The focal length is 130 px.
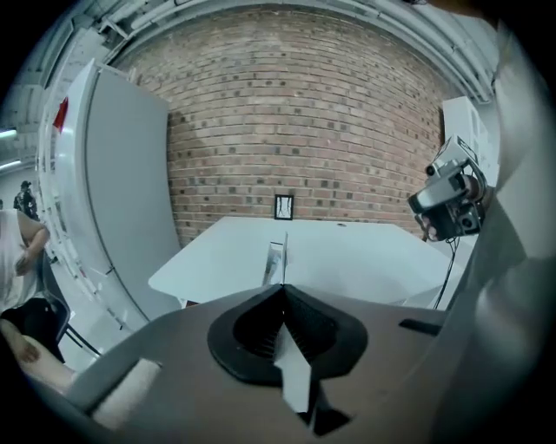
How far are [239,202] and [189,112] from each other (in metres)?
0.683

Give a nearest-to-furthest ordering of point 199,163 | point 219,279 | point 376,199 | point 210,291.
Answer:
1. point 210,291
2. point 219,279
3. point 199,163
4. point 376,199

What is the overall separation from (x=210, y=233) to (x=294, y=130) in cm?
70.9

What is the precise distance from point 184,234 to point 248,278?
0.827m

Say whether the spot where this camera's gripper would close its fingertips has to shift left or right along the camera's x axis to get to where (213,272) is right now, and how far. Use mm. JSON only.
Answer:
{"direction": "left", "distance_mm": 203}

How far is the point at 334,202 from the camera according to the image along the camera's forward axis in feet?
2.615

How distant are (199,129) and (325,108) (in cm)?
76.1

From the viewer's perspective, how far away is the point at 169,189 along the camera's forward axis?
0.748 meters

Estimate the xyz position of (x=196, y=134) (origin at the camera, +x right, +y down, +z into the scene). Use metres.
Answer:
(-0.510, -0.537, 0.640)

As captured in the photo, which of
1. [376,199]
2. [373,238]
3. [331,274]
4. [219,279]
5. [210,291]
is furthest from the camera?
[376,199]

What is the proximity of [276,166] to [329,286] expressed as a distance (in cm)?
65.8

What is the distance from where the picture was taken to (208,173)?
727mm

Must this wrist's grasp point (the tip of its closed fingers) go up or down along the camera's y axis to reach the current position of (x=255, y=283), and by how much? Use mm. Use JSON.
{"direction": "down", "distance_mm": 109}

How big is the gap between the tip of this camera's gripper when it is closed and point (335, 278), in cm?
30.1

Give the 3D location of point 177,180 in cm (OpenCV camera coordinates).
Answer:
(-68.6, -27.8, 73.1)

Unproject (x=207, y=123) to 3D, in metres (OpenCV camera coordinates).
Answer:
(-0.436, -0.593, 0.620)

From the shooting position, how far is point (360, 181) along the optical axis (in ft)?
2.464

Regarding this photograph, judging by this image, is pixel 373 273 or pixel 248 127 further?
pixel 248 127

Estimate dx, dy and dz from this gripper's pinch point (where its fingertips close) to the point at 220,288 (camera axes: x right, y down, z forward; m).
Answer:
(-0.160, 0.116, 0.188)

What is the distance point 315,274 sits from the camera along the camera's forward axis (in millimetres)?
365

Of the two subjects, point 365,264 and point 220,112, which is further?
point 220,112

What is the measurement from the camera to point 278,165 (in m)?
0.721

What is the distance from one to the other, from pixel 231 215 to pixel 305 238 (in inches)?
19.78

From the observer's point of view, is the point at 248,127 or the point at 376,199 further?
the point at 376,199

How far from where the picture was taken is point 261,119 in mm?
627

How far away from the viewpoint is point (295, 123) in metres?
0.638

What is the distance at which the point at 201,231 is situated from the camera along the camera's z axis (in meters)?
0.861
